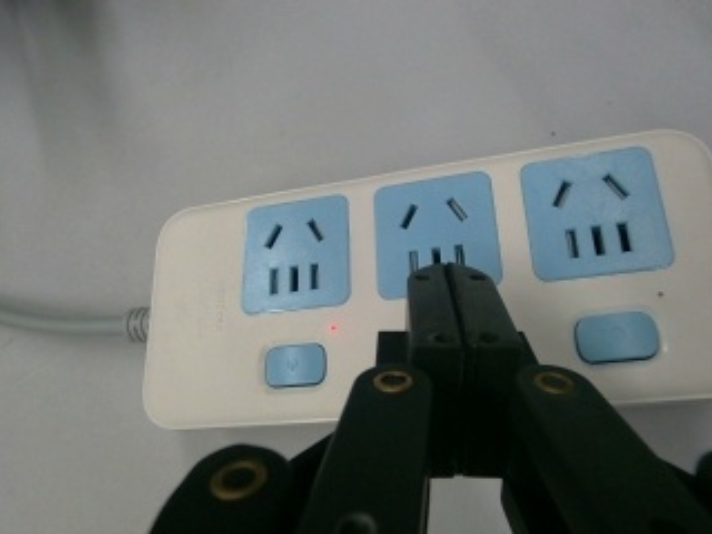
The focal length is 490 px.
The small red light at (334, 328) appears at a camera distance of 13.5 centimeters.
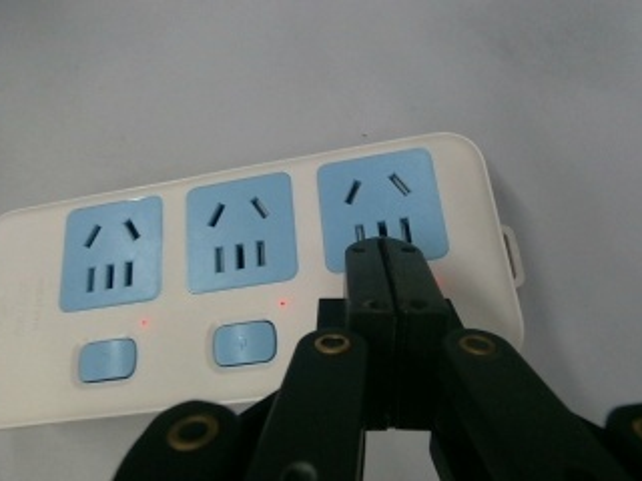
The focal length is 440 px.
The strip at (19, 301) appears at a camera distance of 13.9 centimeters.
